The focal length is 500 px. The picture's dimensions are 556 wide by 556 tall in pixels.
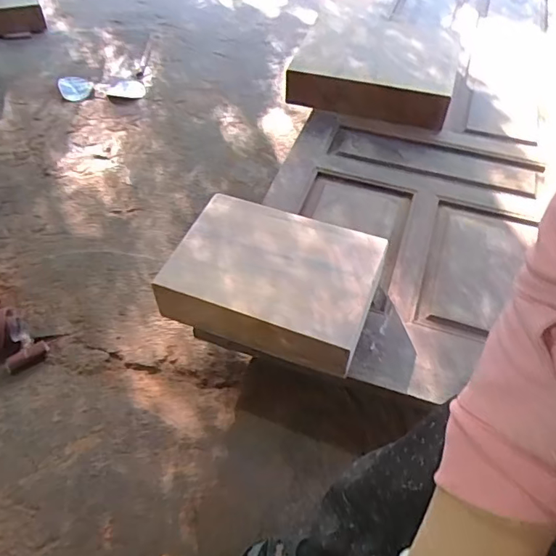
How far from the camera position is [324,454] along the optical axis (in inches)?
44.76

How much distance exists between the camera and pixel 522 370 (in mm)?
245

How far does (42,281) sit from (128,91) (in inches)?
45.01

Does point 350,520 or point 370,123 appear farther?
point 370,123

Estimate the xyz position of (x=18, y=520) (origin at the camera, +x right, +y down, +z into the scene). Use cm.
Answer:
(-54.3, 50.8, 104.3)

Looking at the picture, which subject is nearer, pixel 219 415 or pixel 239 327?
pixel 239 327

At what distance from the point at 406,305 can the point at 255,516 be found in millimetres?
566

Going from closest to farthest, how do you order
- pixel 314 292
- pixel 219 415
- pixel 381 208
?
pixel 314 292 < pixel 219 415 < pixel 381 208

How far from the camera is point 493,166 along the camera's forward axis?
1.46m

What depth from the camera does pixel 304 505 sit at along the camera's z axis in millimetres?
1063

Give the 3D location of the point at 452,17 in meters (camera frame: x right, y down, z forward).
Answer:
(0.710, -1.061, 2.025)

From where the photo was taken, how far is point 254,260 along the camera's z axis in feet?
3.53

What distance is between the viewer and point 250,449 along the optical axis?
1.15 metres

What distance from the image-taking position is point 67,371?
1.30 meters

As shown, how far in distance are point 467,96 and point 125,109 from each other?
54.47 inches

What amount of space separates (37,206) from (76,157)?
1.043 ft

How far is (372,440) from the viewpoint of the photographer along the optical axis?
1146 millimetres

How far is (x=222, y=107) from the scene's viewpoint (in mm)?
2184

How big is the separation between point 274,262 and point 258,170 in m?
0.87

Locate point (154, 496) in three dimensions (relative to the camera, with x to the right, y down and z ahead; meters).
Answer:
(-0.269, 0.475, 1.081)

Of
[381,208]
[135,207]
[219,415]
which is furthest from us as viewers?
[135,207]

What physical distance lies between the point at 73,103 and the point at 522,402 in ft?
7.71

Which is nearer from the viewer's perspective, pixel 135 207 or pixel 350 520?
pixel 350 520
